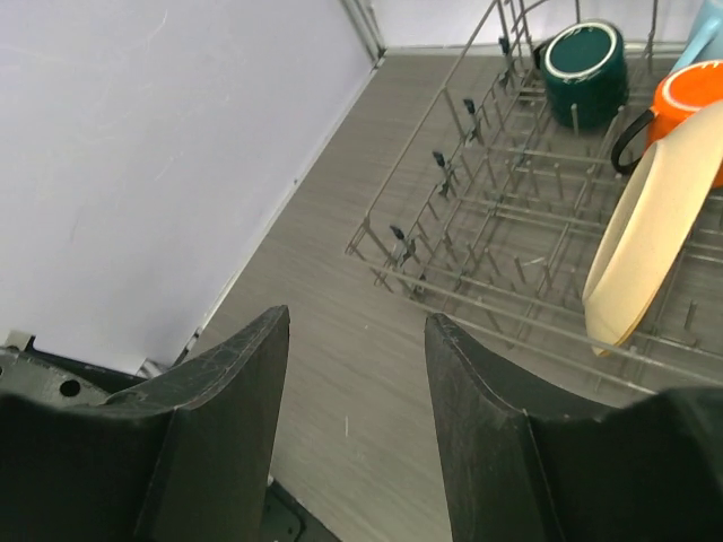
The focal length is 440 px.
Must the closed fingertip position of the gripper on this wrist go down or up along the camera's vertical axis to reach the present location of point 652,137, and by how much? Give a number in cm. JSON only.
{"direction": "up", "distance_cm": 14.4}

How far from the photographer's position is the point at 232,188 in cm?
75.2

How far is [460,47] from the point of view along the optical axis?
75.9 centimetres

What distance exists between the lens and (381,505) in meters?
0.461

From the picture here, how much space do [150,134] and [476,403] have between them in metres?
0.671

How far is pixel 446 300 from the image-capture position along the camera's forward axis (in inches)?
21.03

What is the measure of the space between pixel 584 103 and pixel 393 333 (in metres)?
0.340

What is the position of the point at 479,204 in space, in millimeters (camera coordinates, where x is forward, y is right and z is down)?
(570, 150, -84)

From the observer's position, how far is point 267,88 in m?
0.742

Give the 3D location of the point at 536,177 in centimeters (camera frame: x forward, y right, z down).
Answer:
(54.8, 21.5, -11.5)

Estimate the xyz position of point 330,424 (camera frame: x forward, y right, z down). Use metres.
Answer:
(0.531, -0.039, 0.185)

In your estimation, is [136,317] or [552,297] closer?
[552,297]

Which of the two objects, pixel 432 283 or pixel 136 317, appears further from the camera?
pixel 136 317

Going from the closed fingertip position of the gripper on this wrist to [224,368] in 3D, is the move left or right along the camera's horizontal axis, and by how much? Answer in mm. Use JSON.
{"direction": "left", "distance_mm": 26}

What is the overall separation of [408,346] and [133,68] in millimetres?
513

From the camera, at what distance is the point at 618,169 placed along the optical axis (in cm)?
44.8

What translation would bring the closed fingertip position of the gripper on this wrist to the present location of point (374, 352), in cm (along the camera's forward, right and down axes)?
(40.0, 1.7, 8.4)

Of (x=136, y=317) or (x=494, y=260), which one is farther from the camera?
(x=136, y=317)

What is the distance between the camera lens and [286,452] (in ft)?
1.769

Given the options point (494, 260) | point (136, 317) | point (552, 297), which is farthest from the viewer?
point (136, 317)

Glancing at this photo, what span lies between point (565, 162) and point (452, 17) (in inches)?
14.68

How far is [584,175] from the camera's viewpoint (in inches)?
20.37

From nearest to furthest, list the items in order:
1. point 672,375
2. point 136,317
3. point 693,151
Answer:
point 693,151
point 672,375
point 136,317

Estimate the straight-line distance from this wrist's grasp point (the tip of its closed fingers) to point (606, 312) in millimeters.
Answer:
235

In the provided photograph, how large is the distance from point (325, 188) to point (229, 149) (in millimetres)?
170

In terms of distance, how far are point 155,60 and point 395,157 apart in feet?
1.200

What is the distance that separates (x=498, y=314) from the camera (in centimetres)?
50.1
